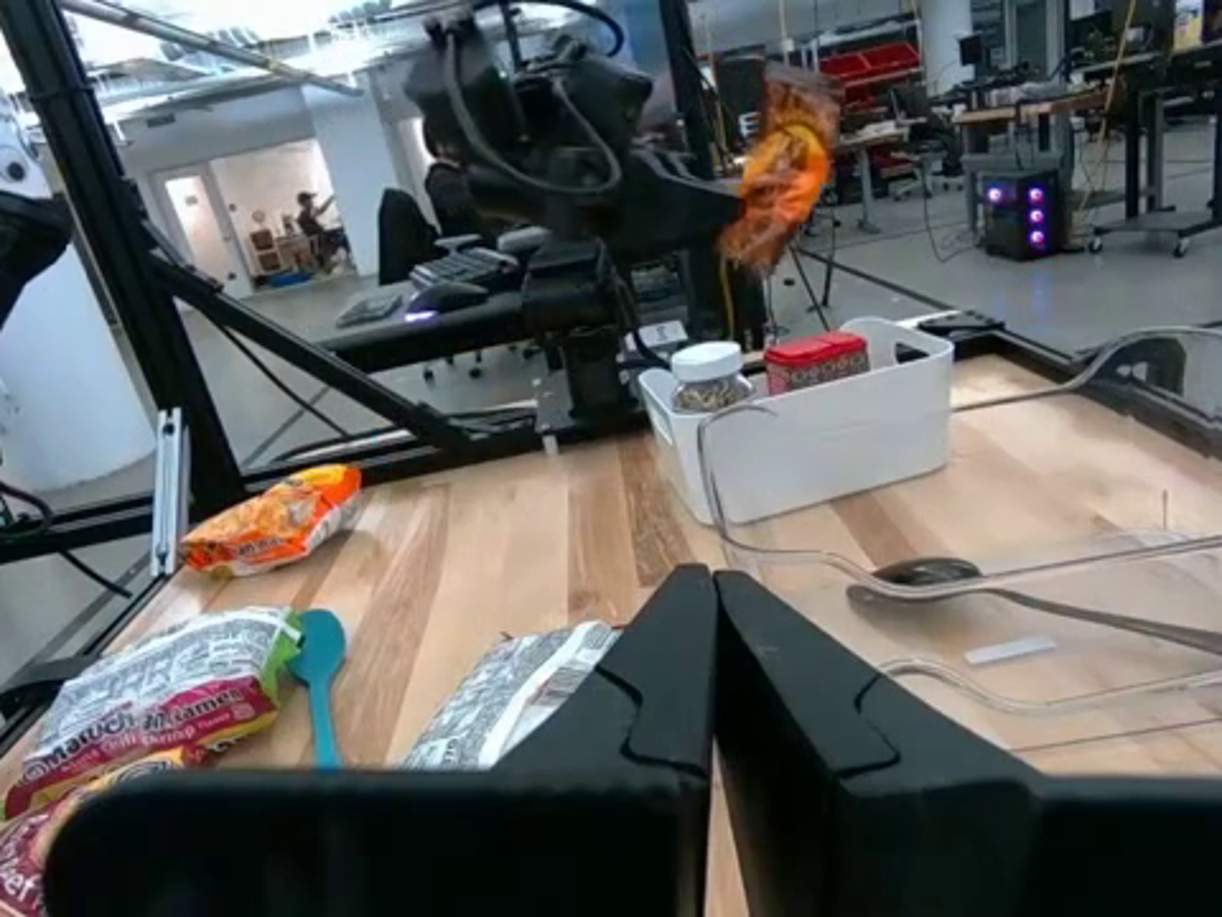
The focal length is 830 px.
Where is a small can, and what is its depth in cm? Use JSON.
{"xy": [826, 357], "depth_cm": 58.4}
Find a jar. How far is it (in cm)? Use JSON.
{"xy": [706, 365], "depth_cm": 51.8}
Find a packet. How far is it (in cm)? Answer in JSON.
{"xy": [266, 533], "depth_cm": 61.2}
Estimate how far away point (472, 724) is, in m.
0.34
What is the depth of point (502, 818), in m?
0.03
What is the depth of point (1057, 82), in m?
4.10
